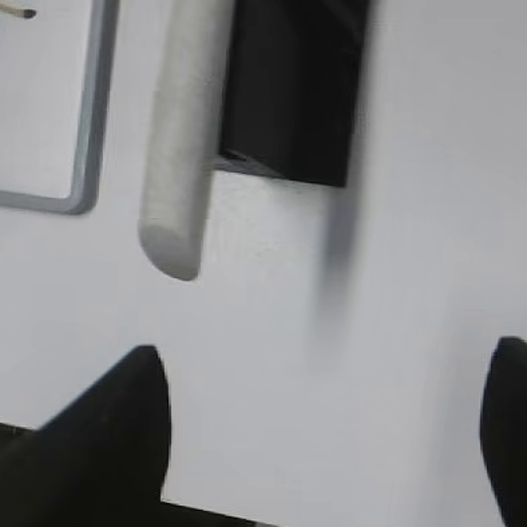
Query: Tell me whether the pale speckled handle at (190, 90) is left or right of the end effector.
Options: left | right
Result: left
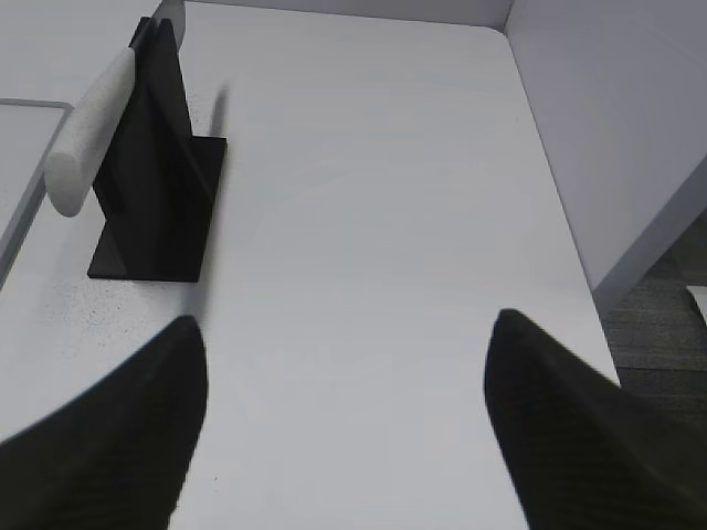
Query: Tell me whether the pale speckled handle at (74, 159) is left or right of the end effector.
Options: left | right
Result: left
